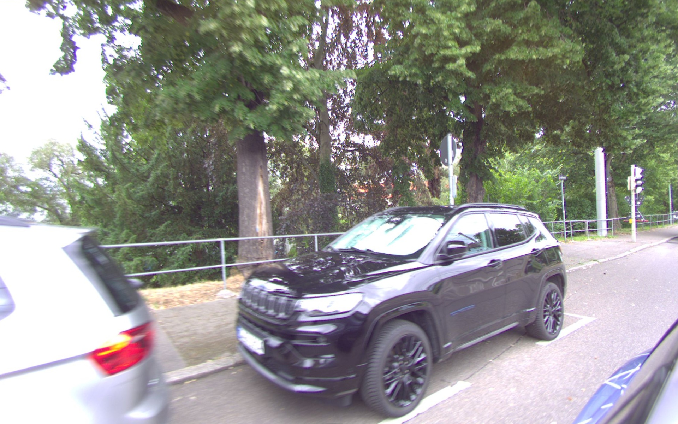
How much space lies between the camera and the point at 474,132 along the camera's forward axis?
37.6 feet

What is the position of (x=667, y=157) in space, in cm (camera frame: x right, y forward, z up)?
(2180, 2295, 319)

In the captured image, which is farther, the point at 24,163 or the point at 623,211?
the point at 24,163

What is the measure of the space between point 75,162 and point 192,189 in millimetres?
4684

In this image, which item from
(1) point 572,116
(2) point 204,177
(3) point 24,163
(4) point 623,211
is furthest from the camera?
(3) point 24,163

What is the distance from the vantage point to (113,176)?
616 inches

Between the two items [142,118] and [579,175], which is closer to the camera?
[142,118]

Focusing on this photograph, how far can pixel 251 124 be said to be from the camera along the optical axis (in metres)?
6.06

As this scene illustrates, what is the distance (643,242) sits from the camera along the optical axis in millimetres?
15088

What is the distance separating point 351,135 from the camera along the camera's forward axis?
1806 cm

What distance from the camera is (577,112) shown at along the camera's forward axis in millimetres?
10410

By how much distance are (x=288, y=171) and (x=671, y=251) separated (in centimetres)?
1522

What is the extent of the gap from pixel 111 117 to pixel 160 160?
6.15 metres

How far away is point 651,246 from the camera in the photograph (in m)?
14.5

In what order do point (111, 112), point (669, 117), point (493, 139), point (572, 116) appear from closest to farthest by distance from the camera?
point (111, 112)
point (572, 116)
point (493, 139)
point (669, 117)

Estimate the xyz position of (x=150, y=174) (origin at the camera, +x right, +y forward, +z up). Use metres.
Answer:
(-7.08, 13.49, 1.25)

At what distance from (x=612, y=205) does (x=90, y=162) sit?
94.4ft

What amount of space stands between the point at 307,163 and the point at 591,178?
18723mm

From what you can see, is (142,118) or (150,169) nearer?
(142,118)

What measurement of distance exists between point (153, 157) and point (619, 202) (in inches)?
1022

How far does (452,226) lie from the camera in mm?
3378

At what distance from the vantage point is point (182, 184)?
16.9 meters

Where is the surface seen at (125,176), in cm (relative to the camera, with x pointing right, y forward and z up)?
(-941, 1576, 135)
